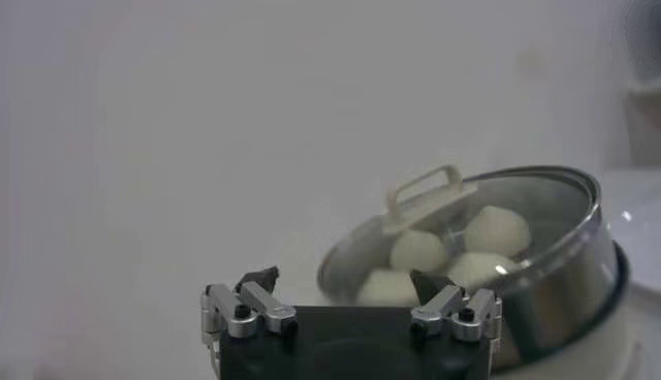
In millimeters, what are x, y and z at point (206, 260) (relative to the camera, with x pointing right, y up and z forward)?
(-242, -133, 650)

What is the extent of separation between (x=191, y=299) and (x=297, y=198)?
0.923 ft

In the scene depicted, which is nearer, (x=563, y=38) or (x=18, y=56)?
(x=18, y=56)

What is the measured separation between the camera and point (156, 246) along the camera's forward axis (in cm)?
62.9

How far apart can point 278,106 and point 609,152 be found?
0.790 m

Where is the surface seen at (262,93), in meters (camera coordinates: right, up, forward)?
(-0.132, 0.187, 0.649)

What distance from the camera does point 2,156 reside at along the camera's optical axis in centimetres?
56.5

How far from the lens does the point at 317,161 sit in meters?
0.680

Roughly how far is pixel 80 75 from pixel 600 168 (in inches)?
43.78

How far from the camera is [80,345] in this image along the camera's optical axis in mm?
615

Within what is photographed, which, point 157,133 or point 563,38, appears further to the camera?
point 563,38

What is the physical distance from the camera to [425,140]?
2.363 ft

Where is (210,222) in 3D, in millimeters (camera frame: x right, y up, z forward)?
(-232, -59, 645)

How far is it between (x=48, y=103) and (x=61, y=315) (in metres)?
0.373

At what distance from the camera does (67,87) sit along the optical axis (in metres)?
0.577

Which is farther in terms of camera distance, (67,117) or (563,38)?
(563,38)

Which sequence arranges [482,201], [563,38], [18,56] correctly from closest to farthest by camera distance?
[482,201], [18,56], [563,38]

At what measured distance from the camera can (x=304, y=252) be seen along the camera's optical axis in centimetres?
68.9

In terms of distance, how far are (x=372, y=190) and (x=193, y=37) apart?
17.59 inches

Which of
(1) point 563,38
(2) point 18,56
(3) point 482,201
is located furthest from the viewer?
(1) point 563,38

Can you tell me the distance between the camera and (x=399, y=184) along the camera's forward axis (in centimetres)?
71.9

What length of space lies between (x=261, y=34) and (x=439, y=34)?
0.365 metres

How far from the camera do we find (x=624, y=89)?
80.3 cm
